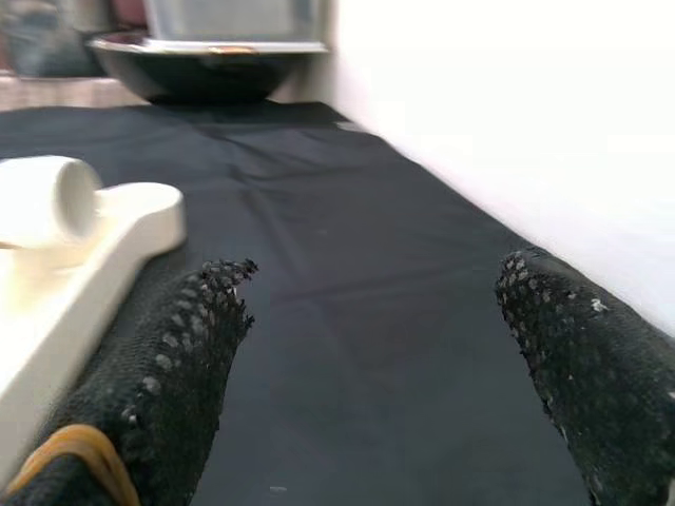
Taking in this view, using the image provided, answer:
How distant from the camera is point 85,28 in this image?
885mm

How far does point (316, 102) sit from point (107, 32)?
432 mm

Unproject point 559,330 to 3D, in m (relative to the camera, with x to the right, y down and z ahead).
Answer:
(0.040, 0.015, 0.077)

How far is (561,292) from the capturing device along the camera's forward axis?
0.08 metres

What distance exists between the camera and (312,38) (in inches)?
30.66

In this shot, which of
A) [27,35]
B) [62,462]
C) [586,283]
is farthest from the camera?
[27,35]

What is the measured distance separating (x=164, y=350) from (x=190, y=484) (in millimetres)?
21

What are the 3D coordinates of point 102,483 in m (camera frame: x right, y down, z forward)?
(-0.030, 0.030, 0.056)

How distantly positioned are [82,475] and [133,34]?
866 millimetres

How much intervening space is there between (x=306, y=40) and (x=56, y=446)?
2.769 ft

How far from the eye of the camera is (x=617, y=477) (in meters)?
0.06

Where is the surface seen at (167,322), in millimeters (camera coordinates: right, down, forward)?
(-28, 12, 70)

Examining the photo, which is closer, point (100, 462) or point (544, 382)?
point (100, 462)

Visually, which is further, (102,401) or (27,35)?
(27,35)

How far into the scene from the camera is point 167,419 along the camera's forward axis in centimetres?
6.3

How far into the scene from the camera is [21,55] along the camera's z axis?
3.120 feet

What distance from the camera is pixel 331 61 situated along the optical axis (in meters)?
0.75

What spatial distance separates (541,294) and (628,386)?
24 millimetres

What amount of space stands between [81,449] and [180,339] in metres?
0.02

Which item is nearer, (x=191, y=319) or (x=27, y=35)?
(x=191, y=319)

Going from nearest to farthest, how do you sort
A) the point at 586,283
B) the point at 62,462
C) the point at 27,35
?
the point at 62,462 → the point at 586,283 → the point at 27,35

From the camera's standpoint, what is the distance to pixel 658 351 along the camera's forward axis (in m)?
0.06

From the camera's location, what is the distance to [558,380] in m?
0.08
